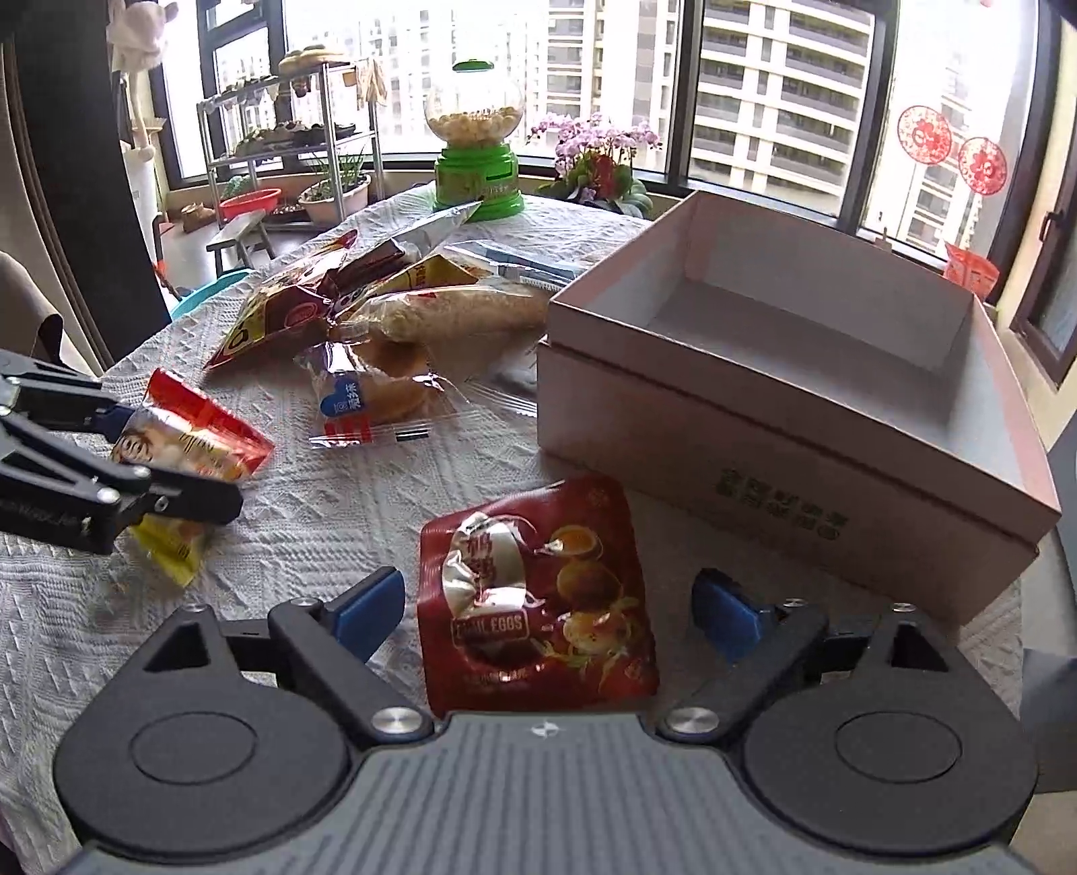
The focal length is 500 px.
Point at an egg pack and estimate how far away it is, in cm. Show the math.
Pixel: (539, 600)
Edge pixels: (417, 613), (646, 589)
Size in the image = √((646 - 417)² + (613 - 589)²) = 230 px
True size ≈ 6.0 cm
Distance = focal length × true size / size in the image = 500 × 6.0 / 230 = 13.0 cm
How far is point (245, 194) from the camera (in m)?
2.050
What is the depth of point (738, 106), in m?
1.377
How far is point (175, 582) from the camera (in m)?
0.154
